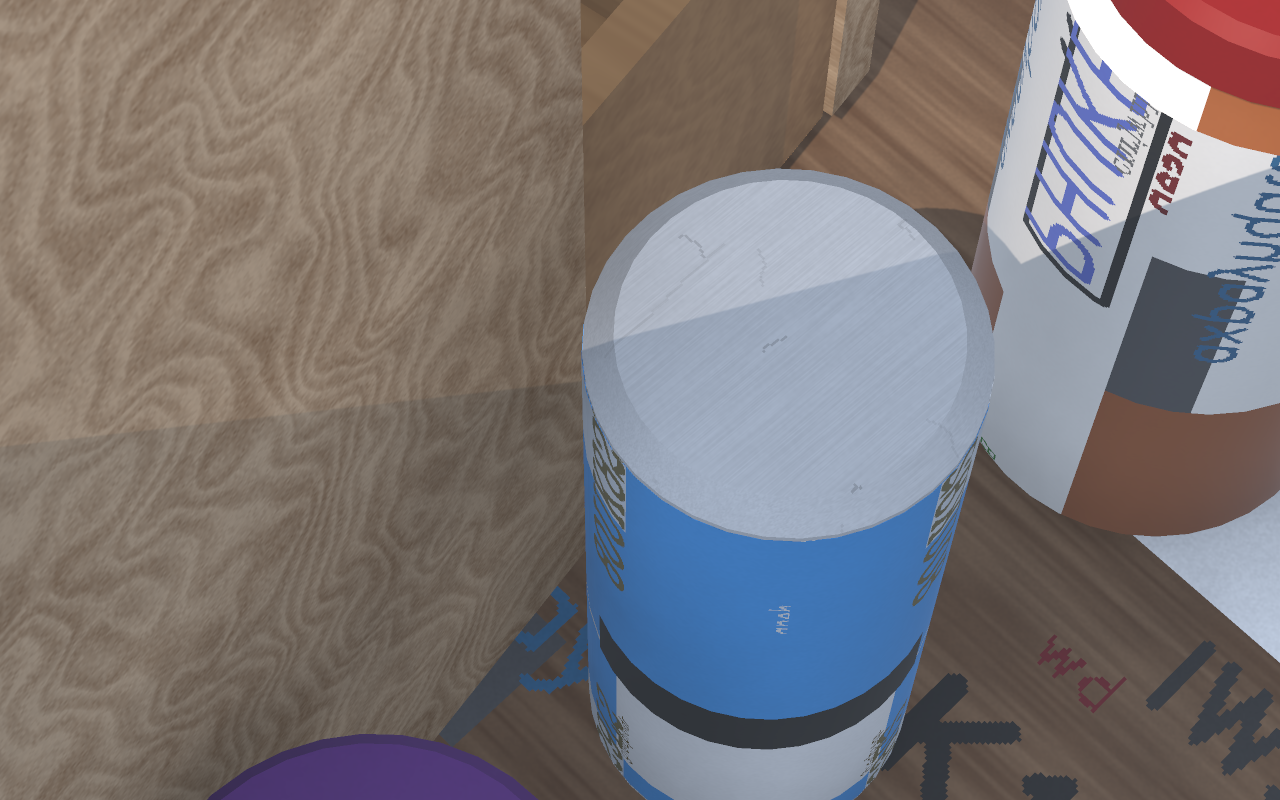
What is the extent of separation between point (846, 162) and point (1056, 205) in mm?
114

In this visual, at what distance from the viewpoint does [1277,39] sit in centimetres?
36.4

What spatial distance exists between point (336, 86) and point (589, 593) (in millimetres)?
148

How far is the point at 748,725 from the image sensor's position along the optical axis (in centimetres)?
42.3

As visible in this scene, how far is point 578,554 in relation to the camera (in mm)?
496

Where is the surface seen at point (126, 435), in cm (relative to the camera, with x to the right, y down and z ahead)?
(-5.4, 0.4, 30.5)

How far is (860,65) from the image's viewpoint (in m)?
0.522

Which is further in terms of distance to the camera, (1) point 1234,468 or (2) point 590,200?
(1) point 1234,468

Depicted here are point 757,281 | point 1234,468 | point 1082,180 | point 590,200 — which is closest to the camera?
point 757,281

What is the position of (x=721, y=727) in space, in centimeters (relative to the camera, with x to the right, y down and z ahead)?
(1.2, 4.8, 42.6)

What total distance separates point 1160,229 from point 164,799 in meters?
0.158

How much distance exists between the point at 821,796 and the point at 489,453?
0.086 metres

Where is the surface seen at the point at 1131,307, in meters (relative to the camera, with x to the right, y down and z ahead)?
(0.073, -0.014, 0.427)

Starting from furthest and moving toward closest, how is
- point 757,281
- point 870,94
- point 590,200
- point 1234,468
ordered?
point 870,94 → point 1234,468 → point 590,200 → point 757,281

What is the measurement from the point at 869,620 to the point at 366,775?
2.80 inches

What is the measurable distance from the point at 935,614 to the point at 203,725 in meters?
0.158

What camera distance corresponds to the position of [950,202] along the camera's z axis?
52.9cm

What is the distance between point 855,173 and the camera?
0.532 metres

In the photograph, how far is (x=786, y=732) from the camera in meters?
0.426

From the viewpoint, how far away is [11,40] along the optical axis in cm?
23.9

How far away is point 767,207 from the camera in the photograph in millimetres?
375

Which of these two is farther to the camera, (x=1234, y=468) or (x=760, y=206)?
(x=1234, y=468)
